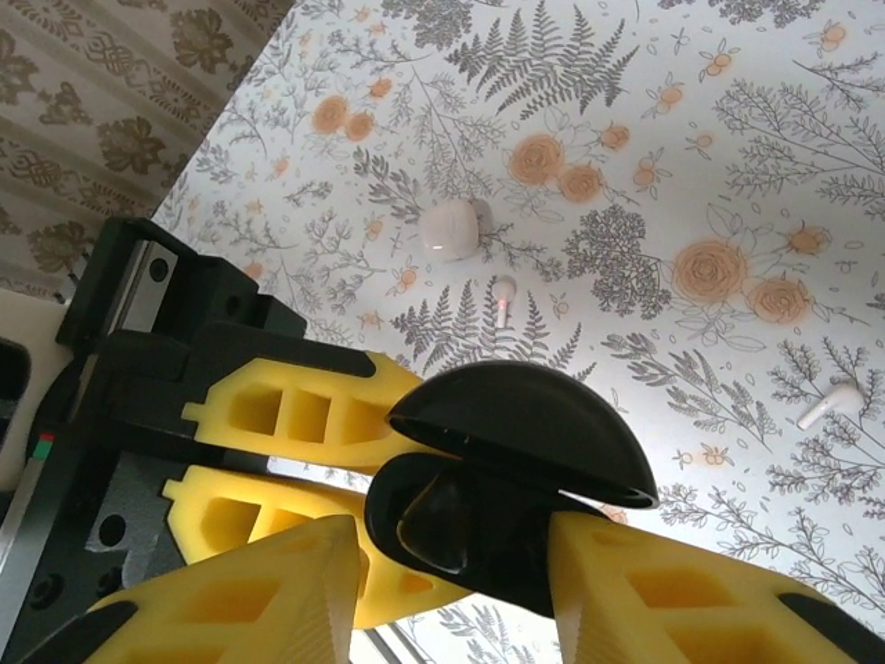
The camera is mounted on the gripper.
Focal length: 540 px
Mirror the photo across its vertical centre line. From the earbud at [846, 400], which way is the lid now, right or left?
Right
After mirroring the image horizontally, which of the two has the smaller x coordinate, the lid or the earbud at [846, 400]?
The earbud
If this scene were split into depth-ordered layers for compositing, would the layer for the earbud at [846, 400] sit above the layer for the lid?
No
